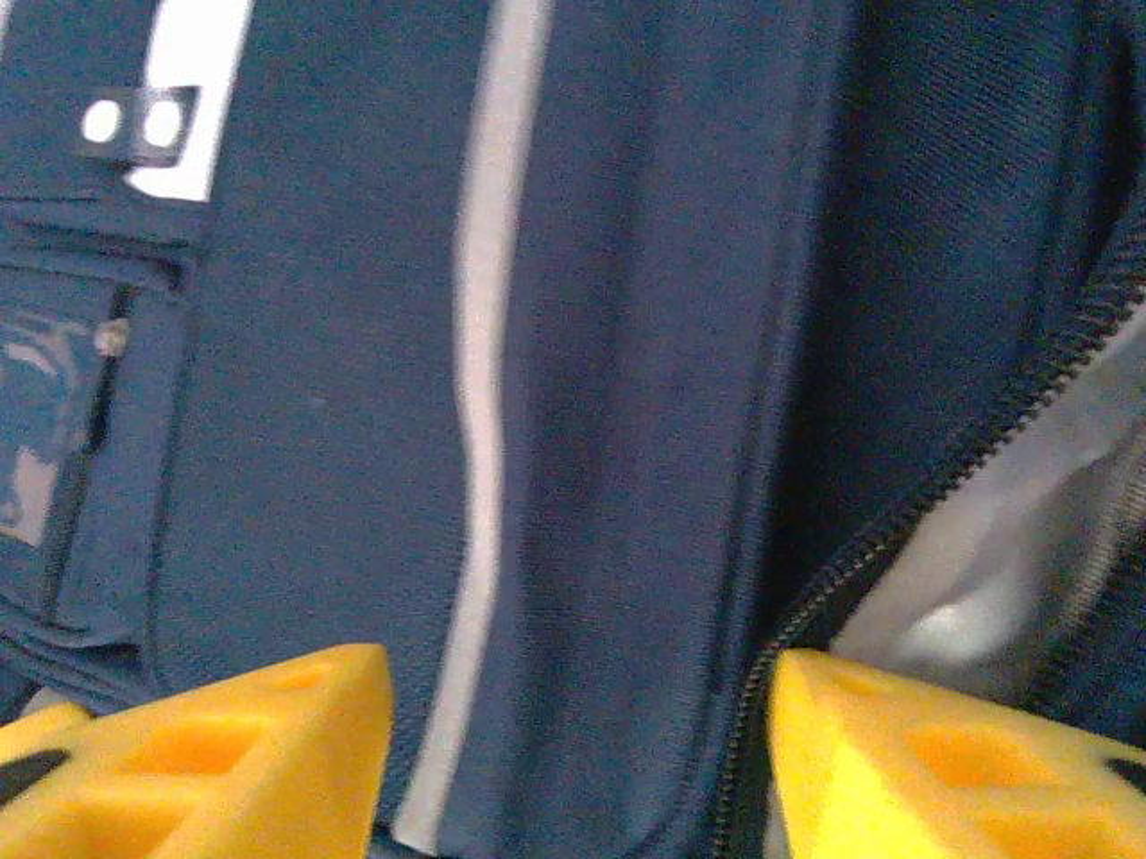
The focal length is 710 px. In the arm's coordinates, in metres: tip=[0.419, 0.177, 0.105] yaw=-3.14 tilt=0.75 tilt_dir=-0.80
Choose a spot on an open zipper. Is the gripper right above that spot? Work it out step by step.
Open zipper: at (912, 509)
Going straight down, the gripper lands at: (646, 649)
Offset right in the picture ≈ 0.039 m
Offset up in the picture ≈ 0.024 m
Picture right, in the arm's axes = (cos(yaw), sin(yaw)) = (cos(-3.14), sin(-3.14)) = (-1.000, -0.002)
Picture up, in the arm's axes = (-sin(yaw), cos(yaw)) = (0.002, -1.000)
Move = offset right * picture right + offset up * picture up = 0.039 * (-1.000, -0.002) + 0.024 * (0.002, -1.000) = (-0.039, -0.024) m
New position = tip + move = (0.419, 0.177) + (-0.039, -0.024) = (0.380, 0.153) m
Distance to move = sqrt((-0.039)^2 + (-0.024)^2) = 0.046 m
Lined up (within 0.02 m)? 0.046 >= 0.02, so no
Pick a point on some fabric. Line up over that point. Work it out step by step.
Fabric: at (625, 360)
Going straight down, the gripper lands at: (646, 649)
Offset right in the picture ≈ -0.003 m
Offset up in the picture ≈ 0.046 m
Picture right, in the arm's axes = (cos(yaw), sin(yaw)) = (cos(-3.14), sin(-3.14)) = (-1.000, -0.002)
Picture up, in the arm's axes = (-sin(yaw), cos(yaw)) = (0.002, -1.000)
Move = offset right * picture right + offset up * picture up = -0.003 * (-1.000, -0.002) + 0.046 * (0.002, -1.000) = (0.003, -0.046) m
New position = tip + move = (0.419, 0.177) + (0.003, -0.046) = (0.422, 0.131) m
Distance to move = sqrt(0.003^2 + (-0.046)^2) = 0.046 m
Lined up before the move (within 0.02 m)? 0.046 >= 0.02, so no
